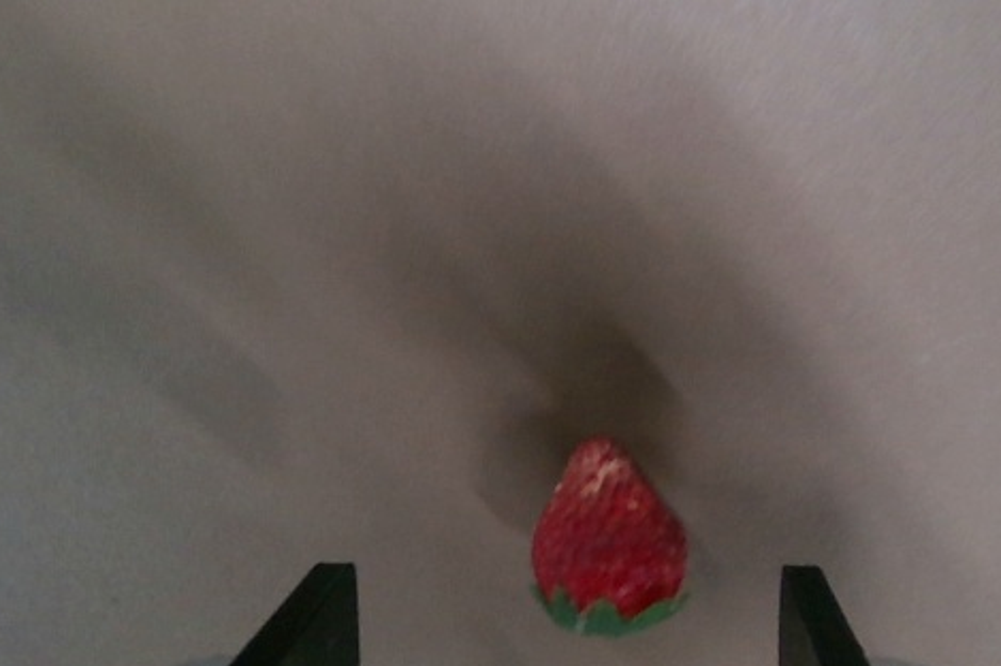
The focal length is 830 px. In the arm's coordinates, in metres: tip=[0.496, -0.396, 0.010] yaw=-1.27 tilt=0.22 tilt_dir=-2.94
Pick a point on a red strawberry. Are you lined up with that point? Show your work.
Red strawberry: pixel (607, 549)
Where the gripper would land: (569, 593)
Gap right in the image ~ 0.008 m
Gap up in the image ~ 0.016 m
Image right, in the arm's axes = (cos(yaw), sin(yaw)) = (cos(-1.27), sin(-1.27)) = (0.296, -0.955)
Image up, in the arm's axes = (-sin(yaw), cos(yaw)) = (0.955, 0.296)
Move = gap right * image right + gap up * image up = 0.008 * (0.296, -0.955) + 0.016 * (0.955, 0.296) = (0.018, -0.003) m
Goal = tip + move = (0.496, -0.396) + (0.018, -0.003) = (0.514, -0.399) m
Distance to move = sqrt(0.018**2 + (-0.003)**2) = 0.018 m
Lined up (within 0.02 m)? 0.018 < 0.02, so yes
